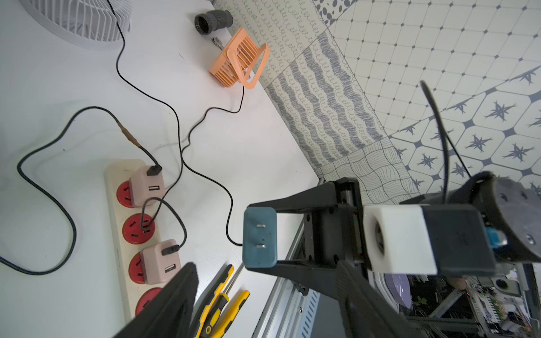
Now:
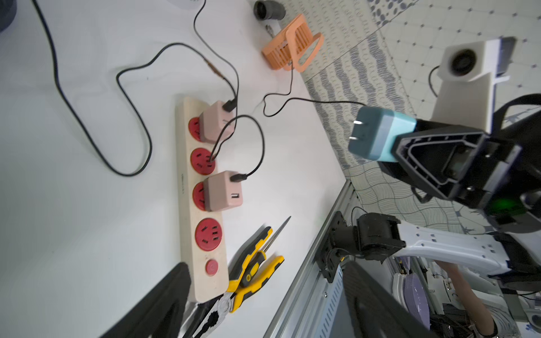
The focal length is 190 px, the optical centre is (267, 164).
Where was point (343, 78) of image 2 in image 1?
[301, 80]
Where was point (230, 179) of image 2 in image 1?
[162, 253]
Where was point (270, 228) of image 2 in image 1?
[231, 266]
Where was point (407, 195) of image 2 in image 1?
[377, 187]
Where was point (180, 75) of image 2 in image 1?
[106, 133]
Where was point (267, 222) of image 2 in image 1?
[229, 259]
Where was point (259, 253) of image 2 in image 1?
[221, 296]
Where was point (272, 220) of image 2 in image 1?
[233, 256]
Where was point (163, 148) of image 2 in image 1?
[94, 223]
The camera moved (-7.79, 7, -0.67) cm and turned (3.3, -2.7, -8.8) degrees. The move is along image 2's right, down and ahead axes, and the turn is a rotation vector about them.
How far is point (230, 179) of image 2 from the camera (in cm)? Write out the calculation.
Match in image 1: (162, 253)
Lens distortion: small, but non-square pixels can throw off triangulation
Depth ≈ 21.7 cm
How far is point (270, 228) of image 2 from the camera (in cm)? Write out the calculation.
Match in image 1: (231, 266)
Lens distortion: small, but non-square pixels can throw off triangulation
Depth ≈ 32.4 cm
